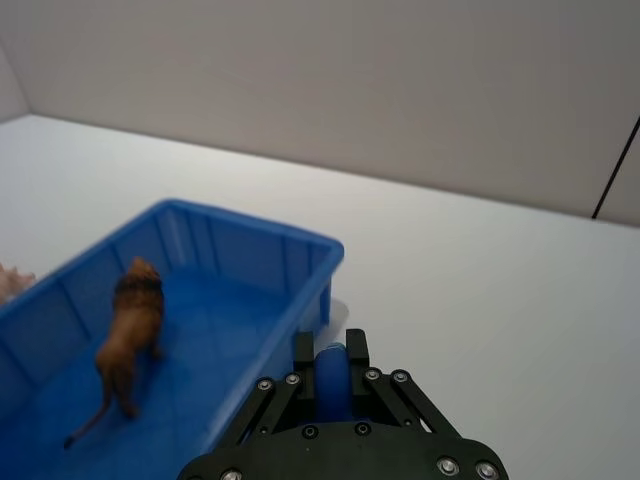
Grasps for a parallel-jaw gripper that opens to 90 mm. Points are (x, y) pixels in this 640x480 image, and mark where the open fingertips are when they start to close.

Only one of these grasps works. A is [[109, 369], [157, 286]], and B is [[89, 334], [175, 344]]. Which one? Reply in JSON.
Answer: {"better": "B", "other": "slips"}

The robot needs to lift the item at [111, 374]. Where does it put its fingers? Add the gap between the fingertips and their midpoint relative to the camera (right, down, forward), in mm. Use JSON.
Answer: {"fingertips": [[93, 324], [167, 341]], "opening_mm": 60, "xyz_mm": [-131, 64, 272]}

